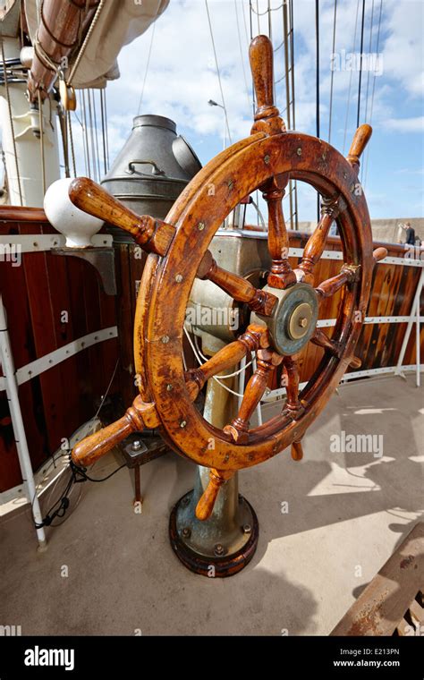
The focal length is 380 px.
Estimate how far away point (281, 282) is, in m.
1.028
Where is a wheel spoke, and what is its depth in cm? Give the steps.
Position in the image: (278, 234)
Endpoints: (274, 177), (282, 287)
Size in the image = sqrt((282 - 274)^2 + (287 - 177)^2) = 110 px
Actual size: about 29.5 cm
Depth = focal length * actual size / size in the image = 380 * 29.5 / 110 = 101.9 cm
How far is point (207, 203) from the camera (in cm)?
83.8
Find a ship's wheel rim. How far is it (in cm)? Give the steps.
Position in the image: (188, 261)
Endpoints: (188, 457), (295, 132)
Size in the image = sqrt((295 - 188)^2 + (457 - 132)^2) = 342 px
Actual size: about 80.4 cm
Depth = focal length * actual size / size in the image = 380 * 80.4 / 342 = 89.3 cm
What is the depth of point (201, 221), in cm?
83.8
